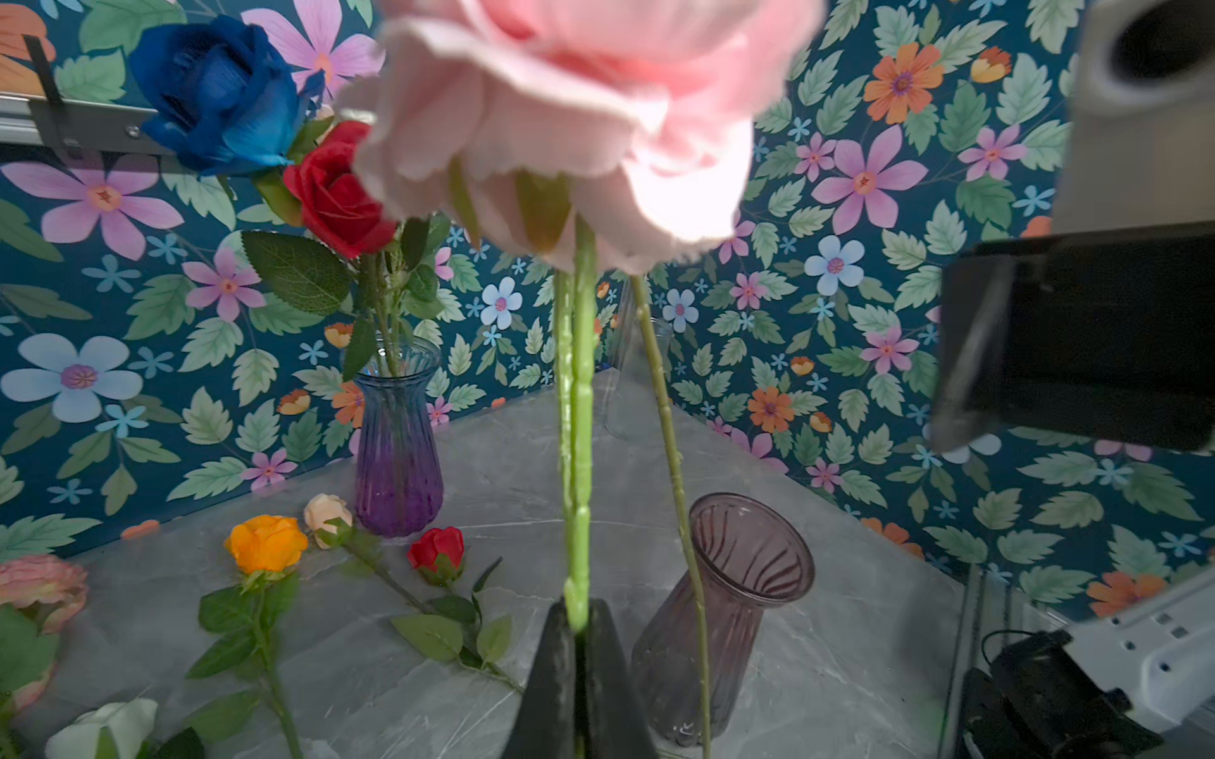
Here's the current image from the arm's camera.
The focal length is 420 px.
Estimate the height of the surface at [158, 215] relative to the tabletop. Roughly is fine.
0.32 metres.
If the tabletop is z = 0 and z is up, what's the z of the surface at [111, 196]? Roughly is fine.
0.34 metres.
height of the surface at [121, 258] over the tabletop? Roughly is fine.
0.28 metres.
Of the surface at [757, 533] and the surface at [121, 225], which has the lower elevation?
The surface at [757, 533].
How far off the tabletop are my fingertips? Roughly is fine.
0.36 metres.
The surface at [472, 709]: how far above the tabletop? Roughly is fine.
0.00 metres.
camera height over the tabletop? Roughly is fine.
0.45 metres.
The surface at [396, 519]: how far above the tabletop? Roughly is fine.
0.03 metres.
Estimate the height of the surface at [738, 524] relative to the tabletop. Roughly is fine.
0.20 metres.
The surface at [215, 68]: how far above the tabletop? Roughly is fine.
0.45 metres.
